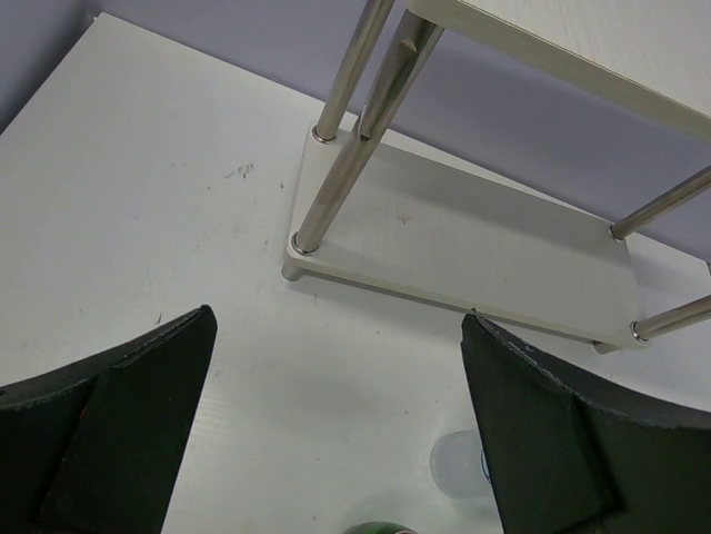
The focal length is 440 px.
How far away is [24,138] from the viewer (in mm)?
465

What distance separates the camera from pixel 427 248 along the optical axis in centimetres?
50.8

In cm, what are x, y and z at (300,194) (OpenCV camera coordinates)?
(-5.8, -8.3, 47.7)

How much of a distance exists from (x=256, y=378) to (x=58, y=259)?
0.745ft

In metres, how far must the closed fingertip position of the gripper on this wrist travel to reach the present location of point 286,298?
0.35

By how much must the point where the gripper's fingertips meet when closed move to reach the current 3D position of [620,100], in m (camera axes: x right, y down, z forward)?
(0.163, -0.117, 0.103)

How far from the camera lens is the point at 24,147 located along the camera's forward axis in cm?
46.1

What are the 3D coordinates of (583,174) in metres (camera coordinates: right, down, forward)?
(0.368, -0.153, 0.690)

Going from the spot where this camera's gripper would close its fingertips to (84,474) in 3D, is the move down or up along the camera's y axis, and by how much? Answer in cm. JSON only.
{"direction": "down", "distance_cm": 2.0}

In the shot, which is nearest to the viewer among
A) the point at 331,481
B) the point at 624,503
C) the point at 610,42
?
the point at 624,503

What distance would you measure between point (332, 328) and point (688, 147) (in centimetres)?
57.3

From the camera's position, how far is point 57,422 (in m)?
0.07

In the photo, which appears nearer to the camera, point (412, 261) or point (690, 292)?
point (412, 261)

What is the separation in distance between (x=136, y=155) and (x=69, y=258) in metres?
0.15

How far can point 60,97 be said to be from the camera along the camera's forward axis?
50.1 cm

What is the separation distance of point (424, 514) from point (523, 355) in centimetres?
40.7

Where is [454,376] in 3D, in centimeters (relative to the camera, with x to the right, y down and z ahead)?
(12.1, 12.8, 52.1)

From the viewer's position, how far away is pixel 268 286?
0.49m

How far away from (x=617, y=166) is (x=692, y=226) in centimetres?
23.6

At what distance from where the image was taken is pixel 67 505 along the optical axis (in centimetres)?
7.6

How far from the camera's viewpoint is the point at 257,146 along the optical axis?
56.8 centimetres

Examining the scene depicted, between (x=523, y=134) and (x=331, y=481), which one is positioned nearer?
(x=331, y=481)

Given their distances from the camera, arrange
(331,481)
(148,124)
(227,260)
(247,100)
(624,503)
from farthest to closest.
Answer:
(247,100) > (148,124) > (227,260) > (331,481) > (624,503)

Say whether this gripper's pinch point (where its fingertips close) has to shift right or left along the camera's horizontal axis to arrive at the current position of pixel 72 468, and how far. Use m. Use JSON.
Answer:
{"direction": "left", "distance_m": 0.044}

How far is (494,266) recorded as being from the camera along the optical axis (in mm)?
533

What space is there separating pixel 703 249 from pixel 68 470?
1032 millimetres

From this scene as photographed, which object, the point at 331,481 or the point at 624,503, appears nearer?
the point at 624,503
